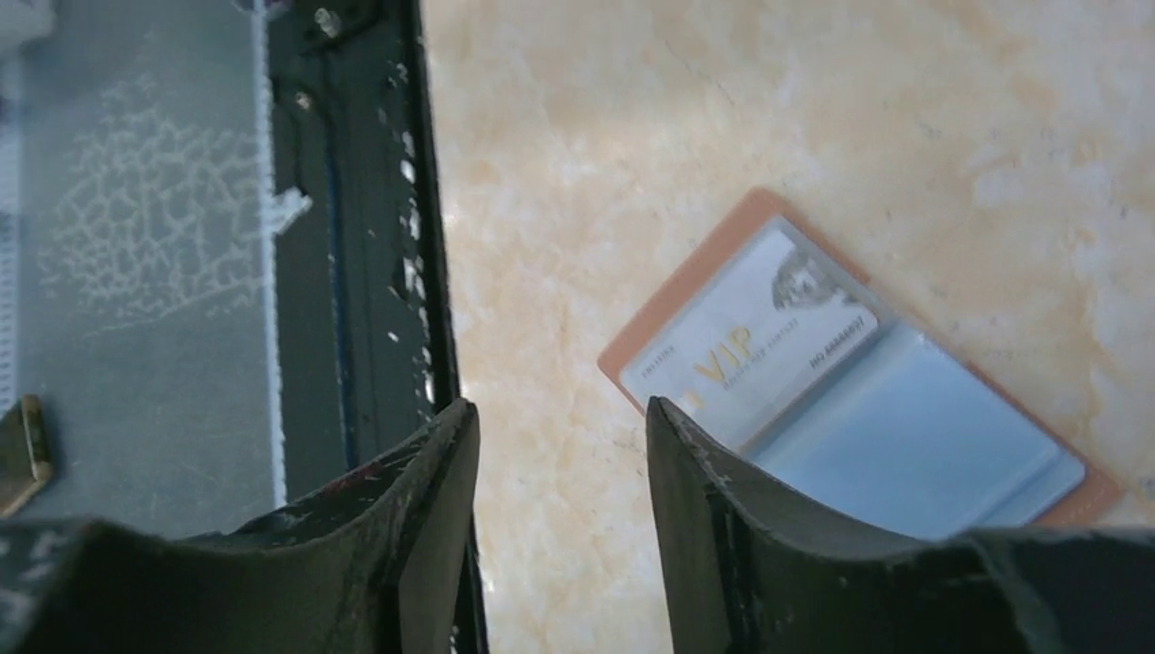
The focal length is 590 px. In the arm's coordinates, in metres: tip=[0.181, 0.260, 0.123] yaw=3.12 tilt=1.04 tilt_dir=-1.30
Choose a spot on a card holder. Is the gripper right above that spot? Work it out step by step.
Card holder: pixel (767, 341)
Where the gripper would land: (683, 404)
Error right in the picture ≈ 0.036 m
Error up in the picture ≈ 0.025 m
Picture right, in the arm's axes = (cos(yaw), sin(yaw)) = (cos(3.12), sin(3.12)) = (-1.000, 0.022)
Picture up, in the arm's axes = (-sin(yaw), cos(yaw)) = (-0.022, -1.000)
Move = error right · picture right + error up · picture up = 0.036 · (-1.000, 0.022) + 0.025 · (-0.022, -1.000) = (-0.037, -0.024) m
Goal = tip + move = (0.181, 0.260) + (-0.037, -0.024) = (0.144, 0.236) m
Distance to move = √((-0.037)² + (-0.024)²) = 0.044 m
Lined up (within 0.02 m)? 0.044 ≥ 0.02, so no
